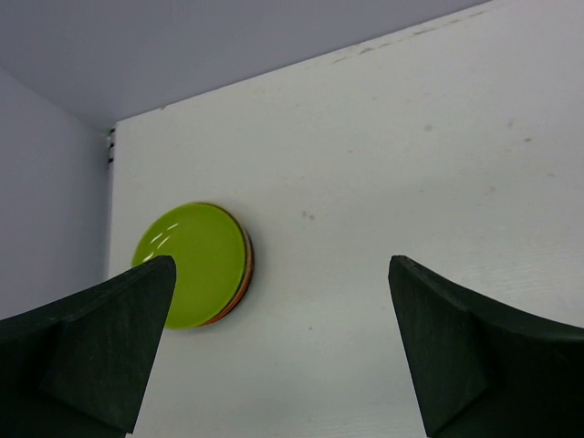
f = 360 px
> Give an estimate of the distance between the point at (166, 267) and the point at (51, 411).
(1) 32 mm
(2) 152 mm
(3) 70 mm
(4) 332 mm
(3)
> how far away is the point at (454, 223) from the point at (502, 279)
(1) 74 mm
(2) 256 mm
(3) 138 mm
(1)
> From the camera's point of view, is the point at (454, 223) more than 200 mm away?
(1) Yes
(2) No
(1)
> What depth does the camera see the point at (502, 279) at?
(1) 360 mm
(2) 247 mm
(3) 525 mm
(1)
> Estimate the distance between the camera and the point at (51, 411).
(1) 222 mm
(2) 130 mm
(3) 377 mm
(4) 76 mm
(4)
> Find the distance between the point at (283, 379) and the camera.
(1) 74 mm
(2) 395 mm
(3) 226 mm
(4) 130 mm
(2)
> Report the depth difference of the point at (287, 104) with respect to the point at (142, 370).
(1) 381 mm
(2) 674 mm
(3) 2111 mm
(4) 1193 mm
(1)
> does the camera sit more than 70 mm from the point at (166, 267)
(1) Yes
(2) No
(1)
